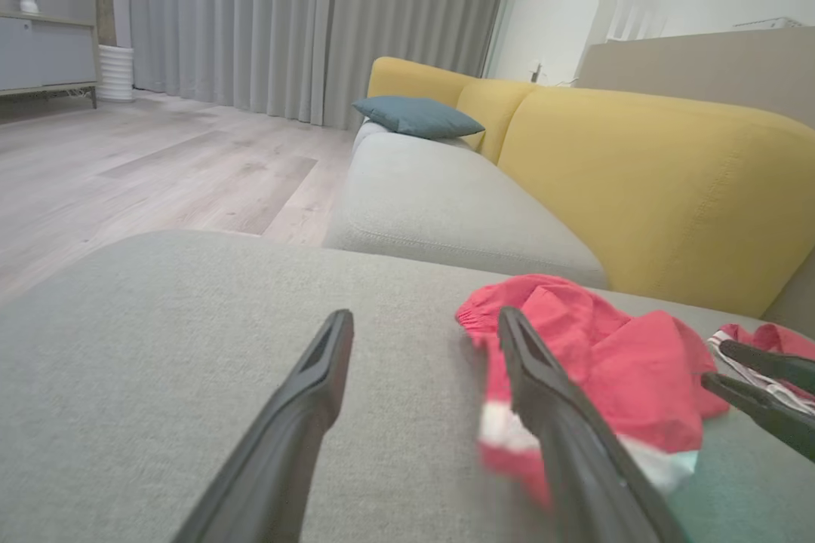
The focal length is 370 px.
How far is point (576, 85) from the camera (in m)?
1.703
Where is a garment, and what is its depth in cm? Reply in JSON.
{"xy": [636, 359], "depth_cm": 27.8}
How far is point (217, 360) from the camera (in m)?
0.260
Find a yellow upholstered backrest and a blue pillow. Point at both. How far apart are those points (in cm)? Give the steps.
Yellow upholstered backrest: at (693, 185), depth ≈ 62.6 cm
Blue pillow: at (418, 118), depth ≈ 161.3 cm
Difference in the image plane ≈ 75.4 cm
Depth difference = 161.3 - 62.6 = 98.7 cm
Straight-line distance = √(difference in the image plane² + depth difference²) = √(75.4² + 98.7²) = 124.2 cm
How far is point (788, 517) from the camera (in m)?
0.241
